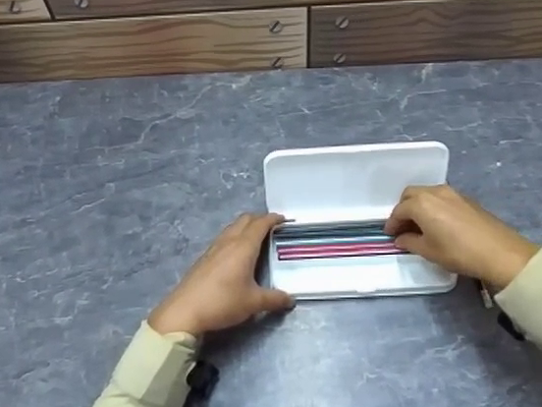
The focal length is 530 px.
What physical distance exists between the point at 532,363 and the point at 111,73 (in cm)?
66.1

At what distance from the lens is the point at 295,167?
595mm

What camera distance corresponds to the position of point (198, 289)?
0.50 meters

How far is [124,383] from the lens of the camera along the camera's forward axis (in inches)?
17.99

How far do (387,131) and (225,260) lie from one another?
318 millimetres

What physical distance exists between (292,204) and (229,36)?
283mm

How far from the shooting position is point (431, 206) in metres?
0.53

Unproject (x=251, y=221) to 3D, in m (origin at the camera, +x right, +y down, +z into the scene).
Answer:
(-0.021, 0.019, 0.586)

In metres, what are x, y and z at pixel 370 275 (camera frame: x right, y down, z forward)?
(0.108, 0.077, 0.593)

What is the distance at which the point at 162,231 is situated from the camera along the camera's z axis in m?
0.65

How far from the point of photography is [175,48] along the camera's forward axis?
761 millimetres

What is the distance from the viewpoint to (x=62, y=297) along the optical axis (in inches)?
24.16

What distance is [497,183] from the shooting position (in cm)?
66.9

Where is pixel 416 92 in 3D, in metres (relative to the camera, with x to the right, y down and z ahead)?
(0.208, -0.158, 0.755)

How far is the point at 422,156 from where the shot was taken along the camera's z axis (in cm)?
59.1
